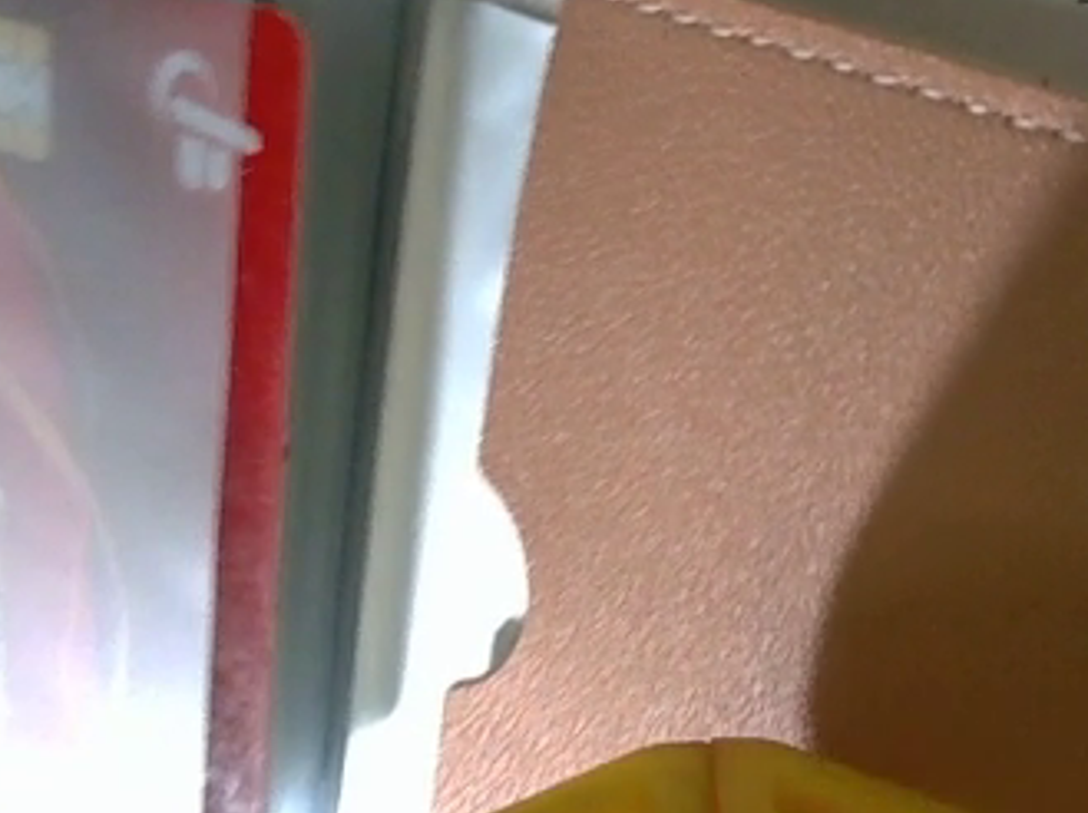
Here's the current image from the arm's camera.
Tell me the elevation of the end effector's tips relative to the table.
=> 27 mm
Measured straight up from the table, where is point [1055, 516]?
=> 17 mm
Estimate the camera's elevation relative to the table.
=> 101 mm
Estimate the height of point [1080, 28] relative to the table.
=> 0 mm
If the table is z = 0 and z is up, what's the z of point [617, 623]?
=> 16 mm
